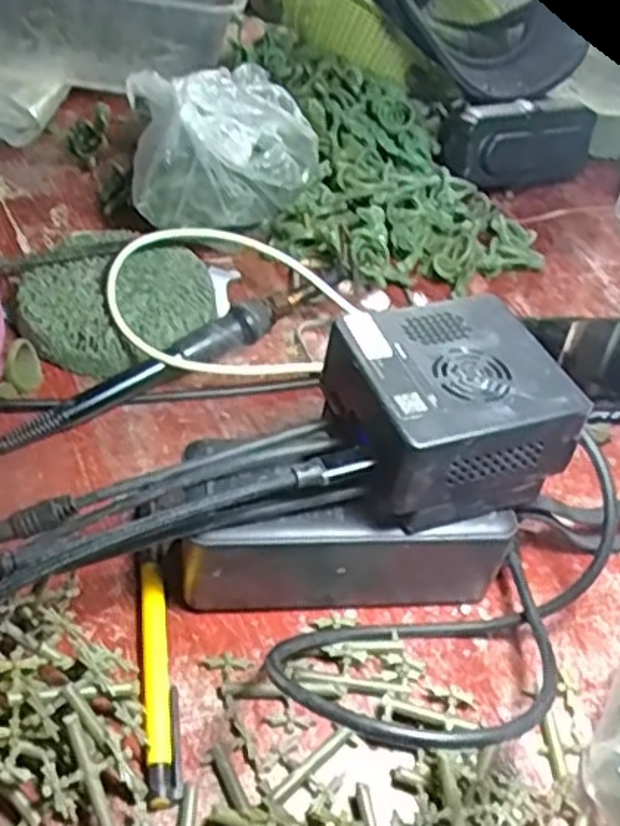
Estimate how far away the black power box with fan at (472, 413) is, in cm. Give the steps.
Endpoints: (324, 409), (591, 409)
Real size ≈ 10.6 cm
Size in pixels = 591 − 324 = 267 px
Focal length ≈ 830 px
Depth = focal length × real size / size in pixels = 830 × 10.6 / 267 = 33.0 cm
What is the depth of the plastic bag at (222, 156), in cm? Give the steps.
Endpoints: (133, 156), (318, 155)
Real size ≈ 10.9 cm
Size in pixels = √((318 − 133)² + (156 − 155)²) = 185 px
Depth = focal length × real size / size in pixels = 830 × 10.9 / 185 = 48.9 cm
